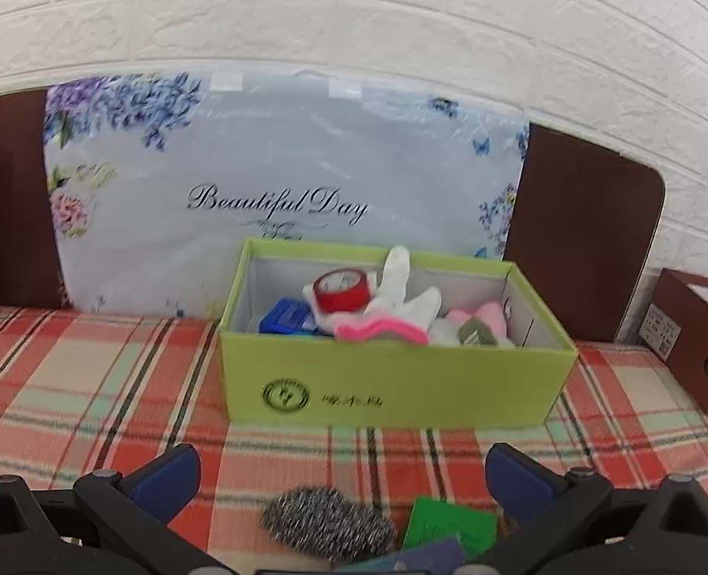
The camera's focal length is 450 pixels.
Tell me how far into the scene the green box at (397, 379) sits, measured from the camera. Answer in cm. Leave out the unit. 32.8
In this photo, does the surface at (471, 123) lie less than 20 cm from the point the shot was taken from? Reply YES or NO. NO
I want to know how far the surface at (378, 196) is from the camera. Answer in cm. Leave out the unit. 43.5
Is the surface at (494, 398) nearer the camera than the surface at (427, 210), or is it the reverse? surface at (494, 398)
Looking at this photo, what's the depth of the surface at (22, 149), in cm? Leave out the unit. 36.6
Can you estimate how far the surface at (427, 210) is from the green box at (397, 379), in cm? Leave out the unit. 19.2
